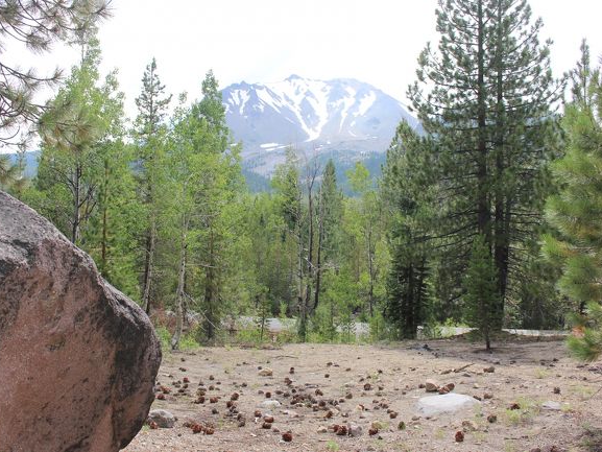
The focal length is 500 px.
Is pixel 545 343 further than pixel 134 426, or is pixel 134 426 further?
pixel 545 343

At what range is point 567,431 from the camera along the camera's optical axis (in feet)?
19.5

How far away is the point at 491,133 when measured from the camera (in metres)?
16.8

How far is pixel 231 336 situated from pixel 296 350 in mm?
8701

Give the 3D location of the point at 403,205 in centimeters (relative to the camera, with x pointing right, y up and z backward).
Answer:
(412, 84, -2036)

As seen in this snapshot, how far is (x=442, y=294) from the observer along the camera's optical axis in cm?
1799

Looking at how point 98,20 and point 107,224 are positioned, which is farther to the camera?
point 107,224

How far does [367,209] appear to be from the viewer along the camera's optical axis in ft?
92.1

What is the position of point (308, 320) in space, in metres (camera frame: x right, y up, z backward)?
(0.34, -4.44, -23.51)

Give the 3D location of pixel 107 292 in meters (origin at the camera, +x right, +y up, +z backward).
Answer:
(-1.42, -0.49, -3.67)

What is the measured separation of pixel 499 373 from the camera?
32.1 ft

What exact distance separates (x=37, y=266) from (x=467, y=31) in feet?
58.4

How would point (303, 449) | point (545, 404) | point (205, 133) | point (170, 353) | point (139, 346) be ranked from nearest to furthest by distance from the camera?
point (139, 346)
point (303, 449)
point (545, 404)
point (170, 353)
point (205, 133)

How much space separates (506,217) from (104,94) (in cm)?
1447

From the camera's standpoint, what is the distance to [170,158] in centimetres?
1612

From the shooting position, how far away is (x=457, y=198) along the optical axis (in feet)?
58.3

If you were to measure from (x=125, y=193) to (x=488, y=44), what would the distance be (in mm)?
13351

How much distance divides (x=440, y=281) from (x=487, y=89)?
682 cm

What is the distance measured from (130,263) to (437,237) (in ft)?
36.3

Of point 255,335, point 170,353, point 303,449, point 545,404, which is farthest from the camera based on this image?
point 255,335

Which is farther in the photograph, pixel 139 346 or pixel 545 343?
pixel 545 343

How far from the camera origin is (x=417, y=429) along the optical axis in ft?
21.3

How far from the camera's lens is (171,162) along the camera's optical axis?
16.1 m
